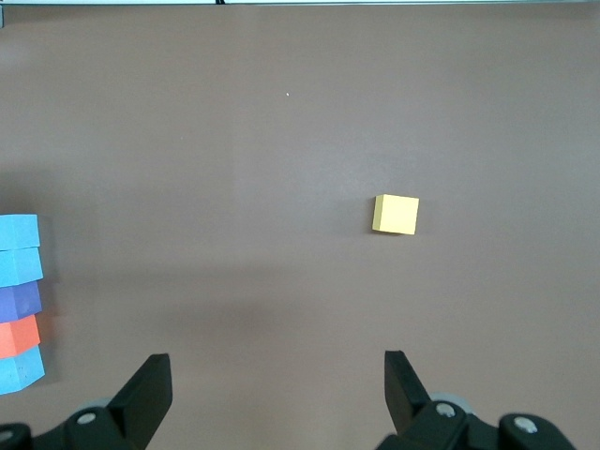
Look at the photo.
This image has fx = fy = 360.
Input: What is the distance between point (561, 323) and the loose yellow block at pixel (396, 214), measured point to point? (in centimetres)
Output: 39.9
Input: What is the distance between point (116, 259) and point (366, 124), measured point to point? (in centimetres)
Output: 51.9
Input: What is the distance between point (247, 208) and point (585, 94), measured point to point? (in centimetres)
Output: 65.3
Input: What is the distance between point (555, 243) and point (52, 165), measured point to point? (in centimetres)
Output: 93.8
